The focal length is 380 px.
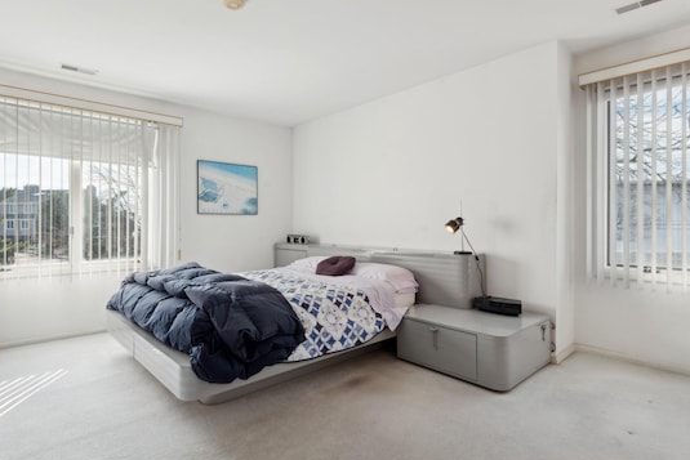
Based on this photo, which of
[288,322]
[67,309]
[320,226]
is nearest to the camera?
[288,322]

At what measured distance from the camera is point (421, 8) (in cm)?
256

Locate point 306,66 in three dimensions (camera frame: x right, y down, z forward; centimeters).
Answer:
(-37, -152, 344)

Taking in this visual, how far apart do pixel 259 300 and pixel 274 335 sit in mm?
232

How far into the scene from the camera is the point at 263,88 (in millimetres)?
3939

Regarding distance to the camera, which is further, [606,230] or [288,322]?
[606,230]

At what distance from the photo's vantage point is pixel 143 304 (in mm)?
2681

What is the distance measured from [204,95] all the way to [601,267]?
4206 millimetres

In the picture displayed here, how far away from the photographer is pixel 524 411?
2380 millimetres

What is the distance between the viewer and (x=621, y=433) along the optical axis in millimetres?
2164

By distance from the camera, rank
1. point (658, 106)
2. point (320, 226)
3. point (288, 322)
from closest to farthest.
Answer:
point (288, 322), point (658, 106), point (320, 226)

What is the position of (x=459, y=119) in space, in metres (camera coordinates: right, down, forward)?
(1.09, -1.07, 3.69)

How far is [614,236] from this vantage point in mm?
3229

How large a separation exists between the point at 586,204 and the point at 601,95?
0.91 meters

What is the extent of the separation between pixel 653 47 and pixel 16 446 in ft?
16.2

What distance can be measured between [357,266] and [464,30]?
2.22 m

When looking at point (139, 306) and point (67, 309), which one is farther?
point (67, 309)

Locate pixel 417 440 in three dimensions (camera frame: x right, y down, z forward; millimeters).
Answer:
(374, 1109, 2038)

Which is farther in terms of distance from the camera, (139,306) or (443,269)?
(443,269)

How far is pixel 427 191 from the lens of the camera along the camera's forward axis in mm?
3949

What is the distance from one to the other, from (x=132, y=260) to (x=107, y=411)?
2.15 m

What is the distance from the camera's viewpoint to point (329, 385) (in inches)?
106

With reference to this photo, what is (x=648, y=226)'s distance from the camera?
3.09 m
